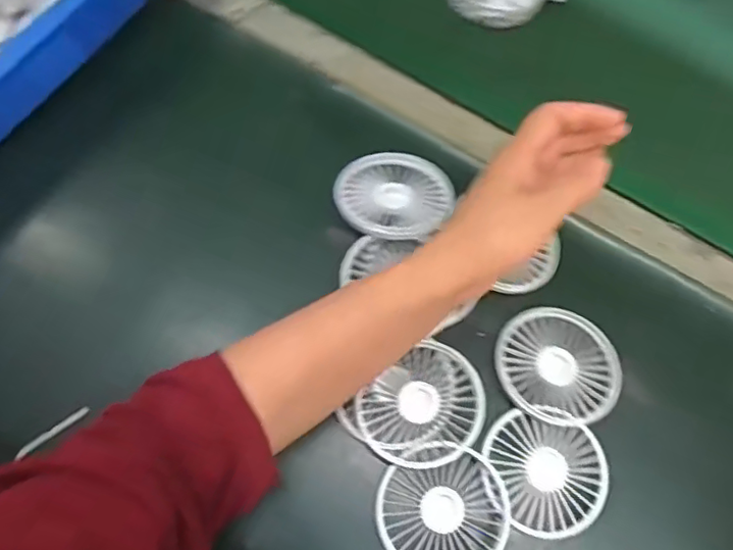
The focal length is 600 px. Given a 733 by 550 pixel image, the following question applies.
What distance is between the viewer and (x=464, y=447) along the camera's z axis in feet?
1.34

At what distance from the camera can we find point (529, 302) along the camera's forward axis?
1.516ft

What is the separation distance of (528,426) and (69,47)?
46.4 centimetres

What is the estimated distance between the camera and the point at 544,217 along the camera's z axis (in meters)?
0.34

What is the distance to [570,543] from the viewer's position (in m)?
0.41

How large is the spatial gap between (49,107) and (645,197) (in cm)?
61.6

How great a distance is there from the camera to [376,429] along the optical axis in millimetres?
419

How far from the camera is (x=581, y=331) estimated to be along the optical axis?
0.46m

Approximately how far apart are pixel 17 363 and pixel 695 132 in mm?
734

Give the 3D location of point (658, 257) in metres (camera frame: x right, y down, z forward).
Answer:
(0.233, -0.014, 0.475)

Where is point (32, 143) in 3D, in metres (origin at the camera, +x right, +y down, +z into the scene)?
(-0.275, -0.108, 0.491)

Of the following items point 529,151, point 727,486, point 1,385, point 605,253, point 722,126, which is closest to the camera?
point 529,151

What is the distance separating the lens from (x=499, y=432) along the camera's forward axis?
1.401ft

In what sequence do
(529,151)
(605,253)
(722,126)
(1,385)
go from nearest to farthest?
(529,151), (605,253), (1,385), (722,126)

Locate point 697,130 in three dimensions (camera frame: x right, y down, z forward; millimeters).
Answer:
(360, -157, 648)

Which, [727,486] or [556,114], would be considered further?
[727,486]

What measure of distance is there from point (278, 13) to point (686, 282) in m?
0.42

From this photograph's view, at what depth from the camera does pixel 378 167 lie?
48.6cm

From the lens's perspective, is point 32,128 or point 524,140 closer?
point 524,140

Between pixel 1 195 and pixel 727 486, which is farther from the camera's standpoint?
pixel 1 195

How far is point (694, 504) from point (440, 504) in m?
0.18

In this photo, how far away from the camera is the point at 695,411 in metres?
0.43

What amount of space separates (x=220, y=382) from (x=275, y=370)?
0.107 feet
